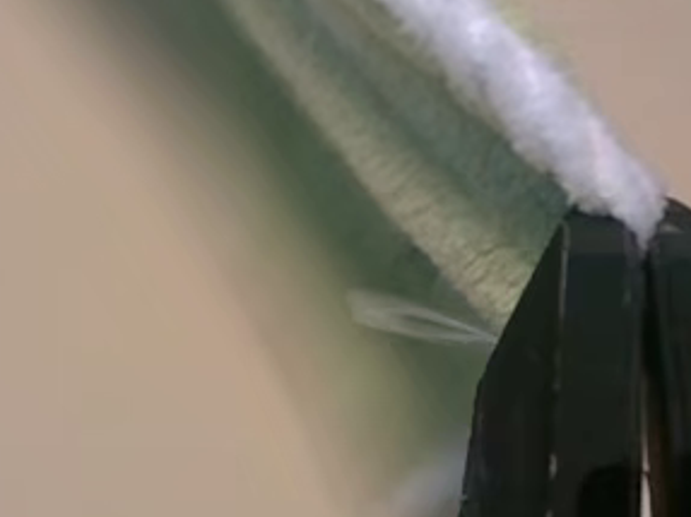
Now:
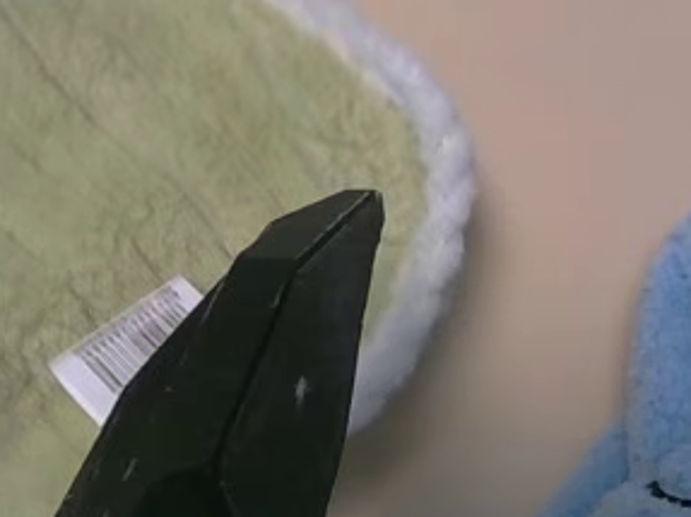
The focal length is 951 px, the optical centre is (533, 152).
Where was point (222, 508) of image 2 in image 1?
on the gripper
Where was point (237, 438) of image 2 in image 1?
on the gripper
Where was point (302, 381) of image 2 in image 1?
on the gripper
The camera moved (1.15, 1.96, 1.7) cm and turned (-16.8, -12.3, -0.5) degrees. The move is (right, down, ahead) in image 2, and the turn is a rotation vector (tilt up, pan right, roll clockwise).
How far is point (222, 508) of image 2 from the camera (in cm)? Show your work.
Same point in image 1: it moves with the camera, so can't triangulate
Estimated depth ≈ 7.6 cm
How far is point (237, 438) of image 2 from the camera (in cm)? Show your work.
Same point in image 1: it moves with the camera, so can't triangulate
Estimated depth ≈ 7.8 cm
